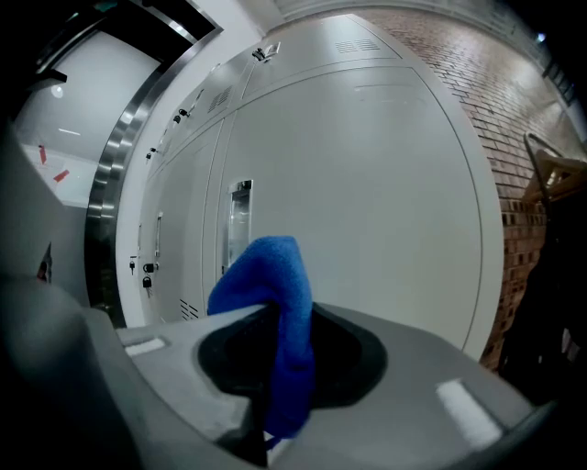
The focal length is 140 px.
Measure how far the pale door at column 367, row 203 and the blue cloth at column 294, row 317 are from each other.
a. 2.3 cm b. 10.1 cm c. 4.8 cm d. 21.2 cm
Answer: b. 10.1 cm
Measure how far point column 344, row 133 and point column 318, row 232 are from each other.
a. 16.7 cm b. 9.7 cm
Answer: b. 9.7 cm
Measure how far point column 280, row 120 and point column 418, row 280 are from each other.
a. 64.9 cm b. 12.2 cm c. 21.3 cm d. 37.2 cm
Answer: c. 21.3 cm
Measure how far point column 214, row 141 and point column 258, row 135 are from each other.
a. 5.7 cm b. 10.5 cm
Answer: b. 10.5 cm
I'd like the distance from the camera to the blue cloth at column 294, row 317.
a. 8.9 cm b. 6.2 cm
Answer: a. 8.9 cm
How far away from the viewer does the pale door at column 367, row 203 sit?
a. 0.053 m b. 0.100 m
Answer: b. 0.100 m
